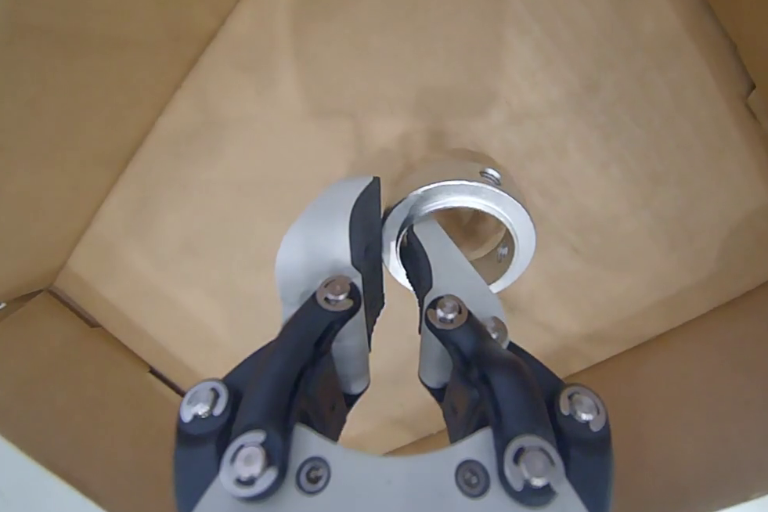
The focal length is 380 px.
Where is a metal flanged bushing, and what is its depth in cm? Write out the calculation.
Location: (466, 191)
Opposite edges: (386, 216), (533, 225)
Apparent size = √((533 − 386)² + (225 − 216)²) = 147 px
Actual size ≈ 4.6 cm
Depth = focal length × actual size ÷ apparent size = 380 × 4.6 ÷ 147 = 11.9 cm
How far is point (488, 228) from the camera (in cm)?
13.5
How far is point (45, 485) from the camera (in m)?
0.38
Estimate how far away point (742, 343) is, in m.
0.13
